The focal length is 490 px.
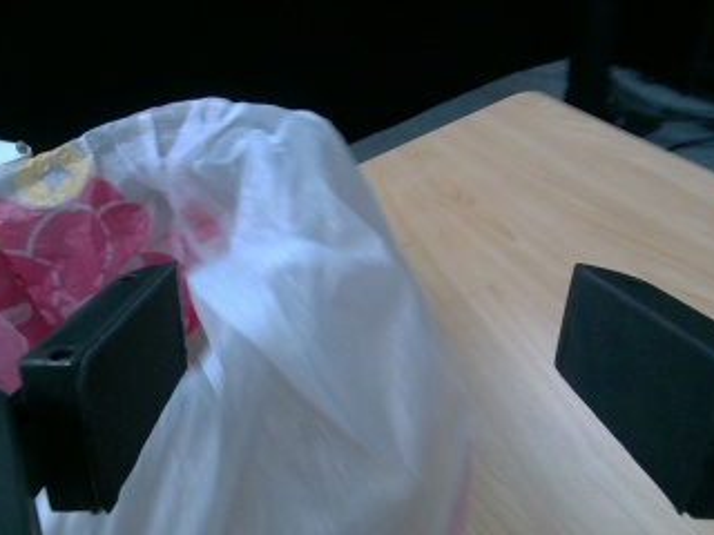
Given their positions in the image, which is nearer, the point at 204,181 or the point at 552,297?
the point at 204,181

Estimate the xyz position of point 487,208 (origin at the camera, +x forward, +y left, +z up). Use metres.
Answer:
(0.522, -0.136, 0.062)

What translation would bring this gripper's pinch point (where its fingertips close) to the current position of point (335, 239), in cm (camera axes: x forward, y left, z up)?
(2.4, 0.7, 1.4)

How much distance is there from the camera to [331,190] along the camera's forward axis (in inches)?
5.98

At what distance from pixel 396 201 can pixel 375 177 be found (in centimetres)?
6.0

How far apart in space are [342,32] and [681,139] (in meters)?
1.029

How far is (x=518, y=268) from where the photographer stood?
0.454 m

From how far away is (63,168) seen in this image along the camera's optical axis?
24.0 cm

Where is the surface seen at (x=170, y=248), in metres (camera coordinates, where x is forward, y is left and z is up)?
(0.267, 0.105, 0.011)

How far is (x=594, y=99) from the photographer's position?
151.0 centimetres

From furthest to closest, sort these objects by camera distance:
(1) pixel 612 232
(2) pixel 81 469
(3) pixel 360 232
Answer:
(1) pixel 612 232 → (3) pixel 360 232 → (2) pixel 81 469

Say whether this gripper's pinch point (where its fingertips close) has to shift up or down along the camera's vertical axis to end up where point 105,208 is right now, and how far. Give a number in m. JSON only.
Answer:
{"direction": "up", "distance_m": 0.038}

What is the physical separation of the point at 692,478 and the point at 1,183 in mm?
289

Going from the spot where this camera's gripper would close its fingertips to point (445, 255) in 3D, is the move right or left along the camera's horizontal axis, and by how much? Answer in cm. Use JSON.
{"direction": "right", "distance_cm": 8.5}

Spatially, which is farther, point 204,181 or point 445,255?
point 445,255

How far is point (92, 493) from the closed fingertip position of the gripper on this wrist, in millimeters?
66

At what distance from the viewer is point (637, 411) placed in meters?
0.083

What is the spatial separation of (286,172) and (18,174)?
161 mm

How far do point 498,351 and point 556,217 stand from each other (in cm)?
17.0

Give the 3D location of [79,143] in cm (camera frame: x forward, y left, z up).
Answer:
(24.4, 14.6, 6.5)

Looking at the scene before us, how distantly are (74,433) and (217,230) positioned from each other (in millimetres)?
192

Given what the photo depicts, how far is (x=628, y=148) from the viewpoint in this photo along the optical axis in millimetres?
542

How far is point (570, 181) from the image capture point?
524 millimetres

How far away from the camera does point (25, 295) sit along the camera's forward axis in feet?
0.798

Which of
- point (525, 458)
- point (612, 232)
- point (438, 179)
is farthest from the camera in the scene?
point (438, 179)

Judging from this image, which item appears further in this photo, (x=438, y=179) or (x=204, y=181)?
(x=438, y=179)

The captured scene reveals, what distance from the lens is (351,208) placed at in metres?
0.148
